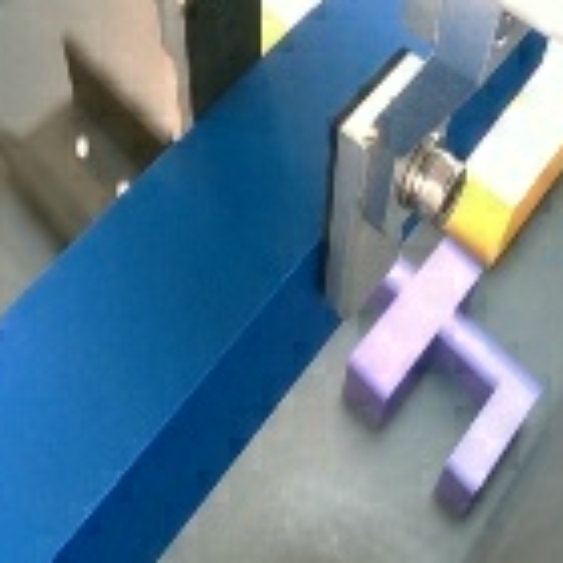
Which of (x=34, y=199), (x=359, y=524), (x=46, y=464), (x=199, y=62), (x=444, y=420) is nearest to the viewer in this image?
(x=46, y=464)

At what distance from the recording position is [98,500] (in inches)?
3.98

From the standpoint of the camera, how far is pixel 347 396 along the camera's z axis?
15.84 inches

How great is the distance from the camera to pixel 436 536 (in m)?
0.366

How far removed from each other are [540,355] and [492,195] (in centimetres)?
8.8

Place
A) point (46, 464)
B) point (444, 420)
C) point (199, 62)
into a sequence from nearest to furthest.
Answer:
1. point (46, 464)
2. point (199, 62)
3. point (444, 420)

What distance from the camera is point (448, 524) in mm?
370

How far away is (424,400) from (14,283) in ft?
0.943

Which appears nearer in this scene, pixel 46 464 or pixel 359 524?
pixel 46 464

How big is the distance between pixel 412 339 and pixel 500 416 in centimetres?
6.1

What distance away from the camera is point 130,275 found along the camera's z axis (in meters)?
0.123

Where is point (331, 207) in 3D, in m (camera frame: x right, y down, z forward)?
(0.009, -0.010, 0.121)

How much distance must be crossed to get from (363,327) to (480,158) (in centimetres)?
11.5

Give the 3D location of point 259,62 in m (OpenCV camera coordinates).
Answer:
(-0.005, -0.038, 0.150)

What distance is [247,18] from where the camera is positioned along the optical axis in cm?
14.4

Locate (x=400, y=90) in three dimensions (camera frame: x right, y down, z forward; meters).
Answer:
(0.020, -0.025, 0.111)

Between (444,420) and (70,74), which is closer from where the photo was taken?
(444,420)

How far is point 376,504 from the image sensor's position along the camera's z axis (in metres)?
0.374

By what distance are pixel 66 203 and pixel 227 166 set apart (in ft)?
1.096

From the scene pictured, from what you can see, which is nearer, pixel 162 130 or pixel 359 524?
pixel 359 524

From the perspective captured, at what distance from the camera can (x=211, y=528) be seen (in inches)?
14.21

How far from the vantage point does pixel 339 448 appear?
389mm

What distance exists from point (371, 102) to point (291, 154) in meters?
0.030
